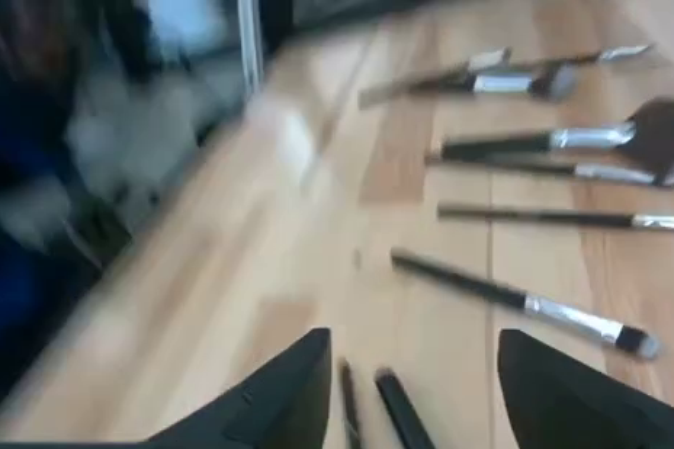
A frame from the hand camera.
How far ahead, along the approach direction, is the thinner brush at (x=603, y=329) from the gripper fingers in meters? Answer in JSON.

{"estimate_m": 0.080}

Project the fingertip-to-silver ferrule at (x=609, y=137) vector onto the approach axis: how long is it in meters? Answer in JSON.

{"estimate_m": 0.191}

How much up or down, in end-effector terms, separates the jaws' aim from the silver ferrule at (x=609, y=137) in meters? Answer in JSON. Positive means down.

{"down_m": -0.028}

